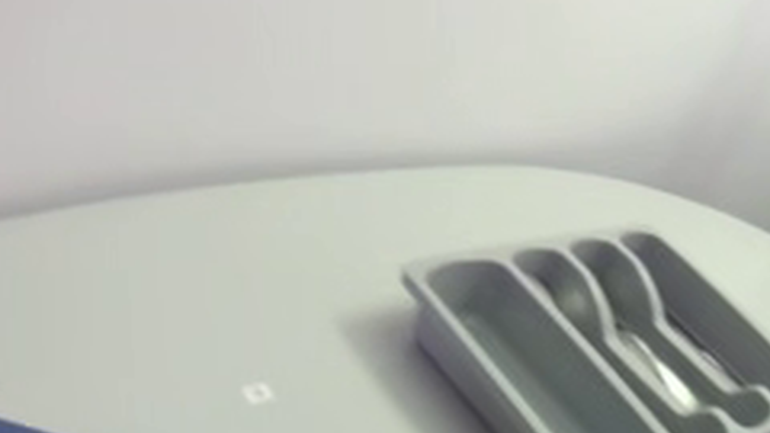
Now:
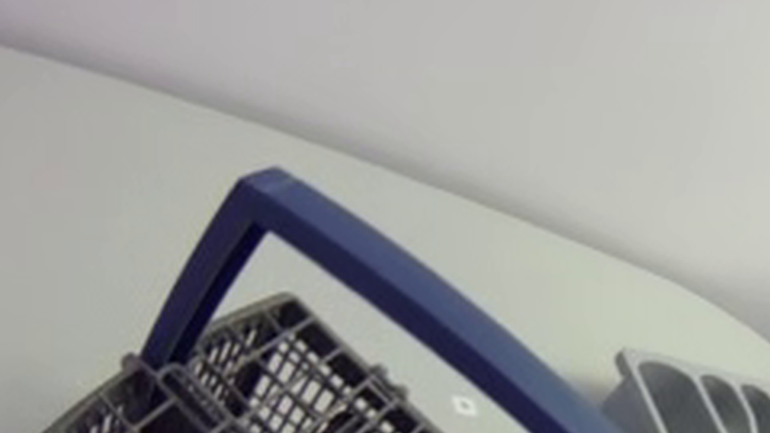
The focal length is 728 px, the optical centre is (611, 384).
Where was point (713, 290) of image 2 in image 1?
[551, 153]
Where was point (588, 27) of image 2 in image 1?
out of view
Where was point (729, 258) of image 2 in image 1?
[550, 116]
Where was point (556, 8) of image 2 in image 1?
out of view
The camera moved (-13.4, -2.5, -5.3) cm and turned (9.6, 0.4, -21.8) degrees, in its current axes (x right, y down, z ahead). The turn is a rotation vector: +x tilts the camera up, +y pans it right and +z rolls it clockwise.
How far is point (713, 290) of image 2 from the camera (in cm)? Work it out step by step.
Same point in image 1: (551, 153)
Lens distortion: too large to triangulate
Estimated depth ≈ 96.9 cm
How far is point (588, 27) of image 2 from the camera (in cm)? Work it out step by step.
Same point in image 1: out of view, so can't triangulate
Estimated depth ≈ 58.4 cm
